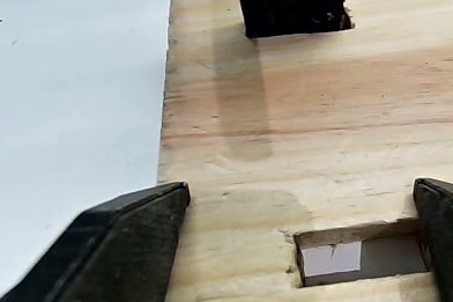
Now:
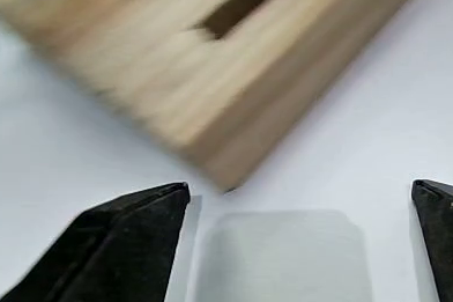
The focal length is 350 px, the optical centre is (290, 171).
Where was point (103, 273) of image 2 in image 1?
on the gripper
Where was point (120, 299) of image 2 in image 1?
on the gripper
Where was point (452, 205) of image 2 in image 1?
on the gripper
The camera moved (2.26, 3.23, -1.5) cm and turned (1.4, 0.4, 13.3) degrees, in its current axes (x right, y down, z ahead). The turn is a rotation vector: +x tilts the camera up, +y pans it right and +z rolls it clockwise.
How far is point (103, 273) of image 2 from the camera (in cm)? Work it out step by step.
In image 1: it moves with the camera, so can't triangulate
Depth by eye ≈ 6.2 cm
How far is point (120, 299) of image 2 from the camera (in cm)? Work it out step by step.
In image 1: it moves with the camera, so can't triangulate
Depth by eye ≈ 6.7 cm
